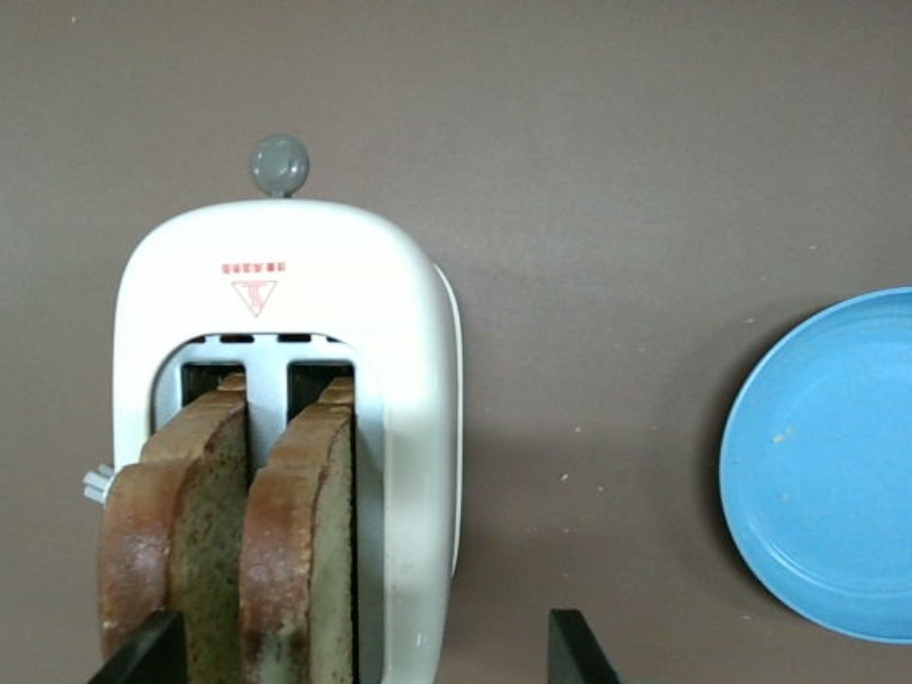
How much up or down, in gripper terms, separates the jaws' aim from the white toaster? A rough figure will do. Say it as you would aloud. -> up by ninety-one millimetres
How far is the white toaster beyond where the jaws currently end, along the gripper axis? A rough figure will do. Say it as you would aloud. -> sixty-five millimetres
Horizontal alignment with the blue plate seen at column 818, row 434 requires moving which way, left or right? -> right
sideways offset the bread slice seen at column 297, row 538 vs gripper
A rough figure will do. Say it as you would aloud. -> left by nineteen millimetres
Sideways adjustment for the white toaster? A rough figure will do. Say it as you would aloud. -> left by twenty-nine millimetres
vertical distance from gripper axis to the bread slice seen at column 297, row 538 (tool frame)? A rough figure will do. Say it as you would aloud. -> up by twenty-three millimetres
